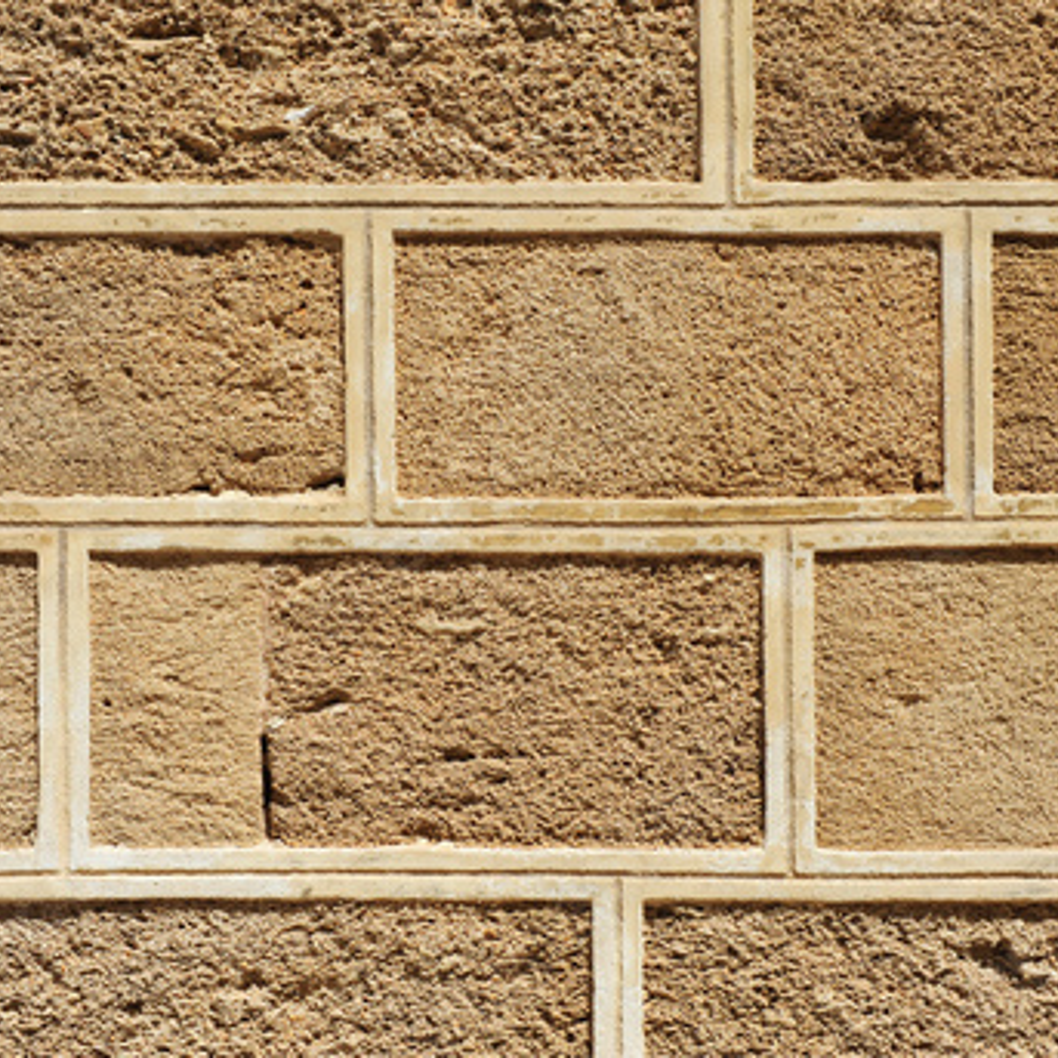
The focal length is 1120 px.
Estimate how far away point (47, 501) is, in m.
0.984
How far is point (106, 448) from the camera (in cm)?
99.0
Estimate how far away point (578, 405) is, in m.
0.993
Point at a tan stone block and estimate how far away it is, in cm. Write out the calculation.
Pixel: (667, 368)
Edge pixels: (396, 368), (939, 368)
Size in the image = 939 - 396 = 543 px
Real size ≈ 48.0 cm
Depth = focal length · real size / size in the image = 1120 · 48.0 / 543 = 99.0 cm
